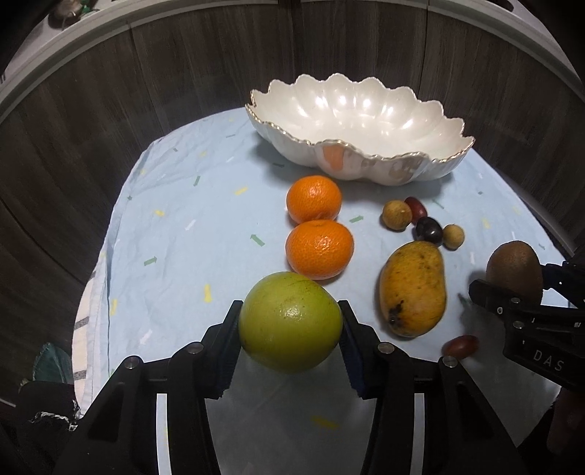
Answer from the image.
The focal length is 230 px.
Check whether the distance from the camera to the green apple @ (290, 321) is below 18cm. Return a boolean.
true
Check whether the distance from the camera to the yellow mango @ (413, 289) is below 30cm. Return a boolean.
true
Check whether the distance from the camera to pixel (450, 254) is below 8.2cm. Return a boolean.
false
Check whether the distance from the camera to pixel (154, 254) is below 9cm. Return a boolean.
false
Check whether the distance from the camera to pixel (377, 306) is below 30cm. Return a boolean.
true
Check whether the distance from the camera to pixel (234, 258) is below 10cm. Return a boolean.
false
